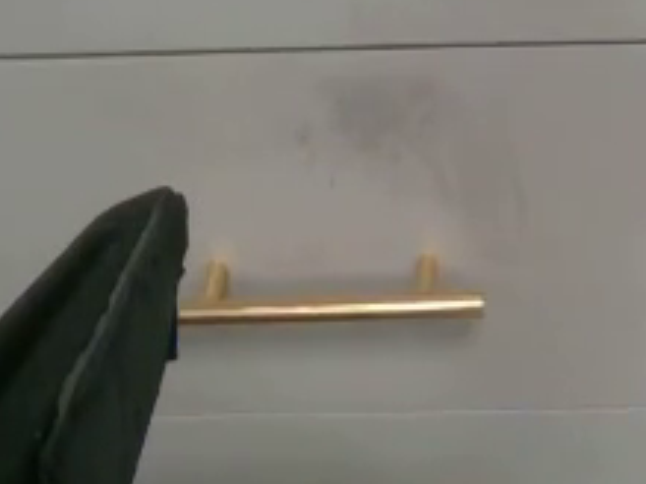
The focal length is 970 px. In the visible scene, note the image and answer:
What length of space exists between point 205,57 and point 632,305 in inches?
8.21

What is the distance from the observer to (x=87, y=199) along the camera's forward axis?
39.9cm

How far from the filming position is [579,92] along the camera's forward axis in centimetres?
33.3

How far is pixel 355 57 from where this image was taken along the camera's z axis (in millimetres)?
334

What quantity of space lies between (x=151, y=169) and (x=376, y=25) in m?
0.110

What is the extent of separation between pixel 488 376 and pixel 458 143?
14.4cm

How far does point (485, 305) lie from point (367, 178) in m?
0.079

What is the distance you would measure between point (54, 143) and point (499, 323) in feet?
0.647

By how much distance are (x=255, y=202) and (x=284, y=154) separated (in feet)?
0.094

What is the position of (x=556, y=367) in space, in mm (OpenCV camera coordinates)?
(110, 59, 444)

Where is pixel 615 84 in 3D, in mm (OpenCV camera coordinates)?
(103, -56, 328)

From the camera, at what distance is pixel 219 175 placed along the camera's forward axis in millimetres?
381

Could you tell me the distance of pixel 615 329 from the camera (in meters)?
0.422

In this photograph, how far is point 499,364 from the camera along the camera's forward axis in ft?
1.465

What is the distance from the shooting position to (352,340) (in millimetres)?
444

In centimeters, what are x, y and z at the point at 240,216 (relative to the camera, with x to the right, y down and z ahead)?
(-3.1, -1.0, 39.6)

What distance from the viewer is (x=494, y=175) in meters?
0.365

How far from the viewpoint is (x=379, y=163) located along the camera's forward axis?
36.7cm
